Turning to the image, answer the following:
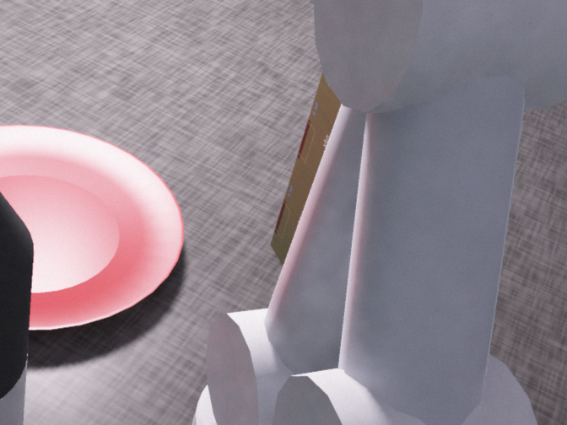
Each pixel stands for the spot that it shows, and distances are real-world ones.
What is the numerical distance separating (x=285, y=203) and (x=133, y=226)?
14.2cm

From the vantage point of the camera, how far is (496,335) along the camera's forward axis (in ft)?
2.610

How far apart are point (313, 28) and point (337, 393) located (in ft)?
2.848

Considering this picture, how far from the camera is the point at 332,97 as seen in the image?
2.254ft

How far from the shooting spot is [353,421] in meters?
0.384

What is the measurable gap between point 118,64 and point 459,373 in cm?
71.3

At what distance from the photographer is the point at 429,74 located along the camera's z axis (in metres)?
0.355

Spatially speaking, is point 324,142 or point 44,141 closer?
point 324,142

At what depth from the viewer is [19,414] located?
476 millimetres

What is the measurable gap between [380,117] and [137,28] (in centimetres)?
74.9

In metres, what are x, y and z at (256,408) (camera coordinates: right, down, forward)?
(-0.017, 0.121, 0.523)

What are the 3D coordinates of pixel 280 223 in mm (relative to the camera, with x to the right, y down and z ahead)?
(-3, 10, 793)

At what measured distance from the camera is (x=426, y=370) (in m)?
0.390

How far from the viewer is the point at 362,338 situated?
403 mm

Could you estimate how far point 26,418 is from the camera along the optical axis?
611 mm

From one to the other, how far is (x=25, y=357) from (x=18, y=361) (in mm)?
13

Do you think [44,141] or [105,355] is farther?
[44,141]

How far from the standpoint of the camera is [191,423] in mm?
641

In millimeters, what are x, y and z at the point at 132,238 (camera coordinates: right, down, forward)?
(-138, 23, 769)

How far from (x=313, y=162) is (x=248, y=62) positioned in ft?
1.267
